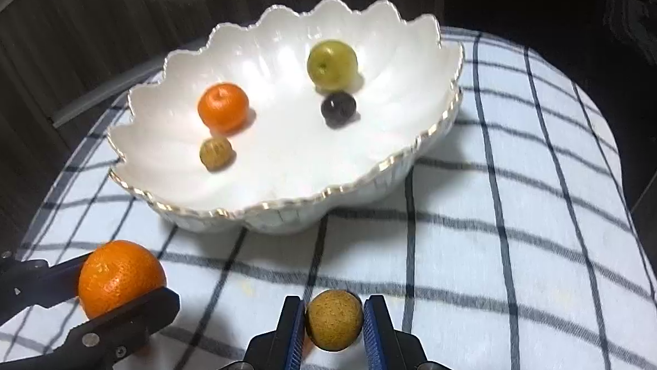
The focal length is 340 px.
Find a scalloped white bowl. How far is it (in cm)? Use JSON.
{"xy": [295, 168], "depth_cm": 25.3}
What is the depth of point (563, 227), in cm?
18.7
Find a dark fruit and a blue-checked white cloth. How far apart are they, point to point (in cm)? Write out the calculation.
Dark fruit: at (339, 107), depth ≈ 26.0 cm
Blue-checked white cloth: at (506, 253), depth ≈ 18.7 cm
Gap in the image plane ≈ 14.6 cm
Depth gap = 26.0 - 18.7 = 7.3 cm
Distance = √(gap in the image plane² + depth gap²) = √(14.6² + 7.3²) = 16.3 cm
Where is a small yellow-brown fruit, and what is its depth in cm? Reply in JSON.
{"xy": [336, 311], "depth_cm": 11.5}
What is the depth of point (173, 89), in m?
0.298
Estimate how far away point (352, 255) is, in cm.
20.9
